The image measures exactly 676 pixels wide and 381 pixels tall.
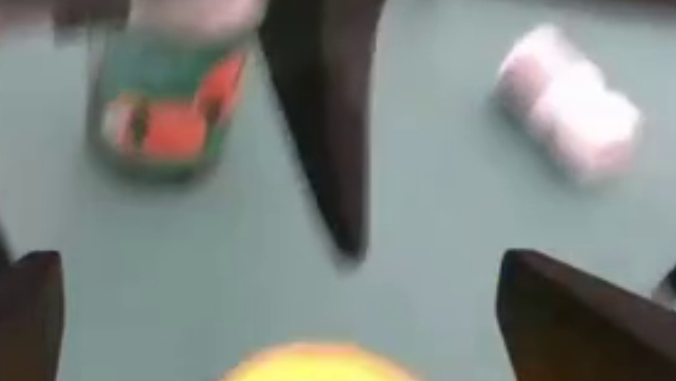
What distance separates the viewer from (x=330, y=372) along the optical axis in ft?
0.41

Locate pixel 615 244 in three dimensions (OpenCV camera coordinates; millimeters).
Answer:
(117, 23, 372)

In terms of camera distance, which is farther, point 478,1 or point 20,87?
point 478,1

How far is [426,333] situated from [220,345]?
0.260 ft

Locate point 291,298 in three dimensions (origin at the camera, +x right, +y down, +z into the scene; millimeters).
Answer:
(-19, 40, 304)

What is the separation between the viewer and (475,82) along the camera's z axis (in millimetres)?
421

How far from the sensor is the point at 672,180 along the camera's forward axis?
0.41m

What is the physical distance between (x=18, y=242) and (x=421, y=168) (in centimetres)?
17.9

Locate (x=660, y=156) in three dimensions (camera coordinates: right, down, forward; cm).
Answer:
(15.4, -1.8, 42.1)

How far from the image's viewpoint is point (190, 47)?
26.5 cm

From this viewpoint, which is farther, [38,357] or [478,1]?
[478,1]

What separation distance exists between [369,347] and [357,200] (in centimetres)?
12.2

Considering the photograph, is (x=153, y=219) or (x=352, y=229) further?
(x=153, y=219)

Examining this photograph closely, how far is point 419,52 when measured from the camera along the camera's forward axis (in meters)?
0.43

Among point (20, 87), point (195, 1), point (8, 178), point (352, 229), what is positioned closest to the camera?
point (352, 229)

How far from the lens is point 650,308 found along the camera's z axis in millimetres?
92

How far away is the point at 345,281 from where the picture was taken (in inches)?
12.46

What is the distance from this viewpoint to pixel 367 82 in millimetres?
187

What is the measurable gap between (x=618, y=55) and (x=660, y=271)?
5.94 inches

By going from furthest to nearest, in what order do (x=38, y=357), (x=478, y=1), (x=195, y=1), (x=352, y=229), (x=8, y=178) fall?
(x=478, y=1) → (x=8, y=178) → (x=195, y=1) → (x=352, y=229) → (x=38, y=357)

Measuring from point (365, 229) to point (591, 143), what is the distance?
0.22 metres

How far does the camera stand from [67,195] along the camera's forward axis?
30.5 centimetres

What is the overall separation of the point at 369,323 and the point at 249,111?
0.378ft
